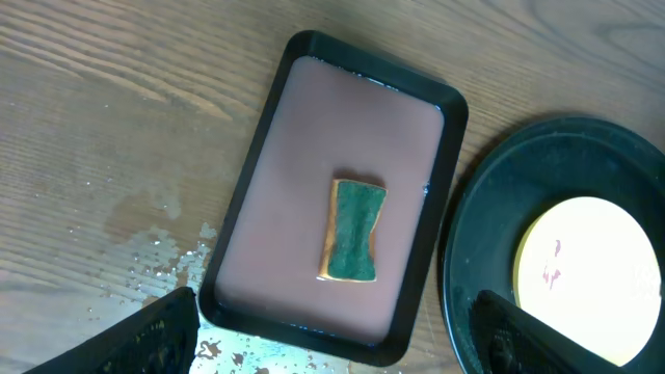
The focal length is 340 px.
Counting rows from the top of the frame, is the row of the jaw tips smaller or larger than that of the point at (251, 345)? smaller
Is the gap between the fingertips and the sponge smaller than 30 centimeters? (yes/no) yes
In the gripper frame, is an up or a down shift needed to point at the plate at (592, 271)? down
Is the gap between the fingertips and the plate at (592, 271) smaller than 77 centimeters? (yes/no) yes
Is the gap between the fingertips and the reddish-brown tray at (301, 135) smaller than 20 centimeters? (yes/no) no
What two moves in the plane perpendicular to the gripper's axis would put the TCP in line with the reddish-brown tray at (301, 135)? 3.3 centimeters to the left / 2.8 centimeters down
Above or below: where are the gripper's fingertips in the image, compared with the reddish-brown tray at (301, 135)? below
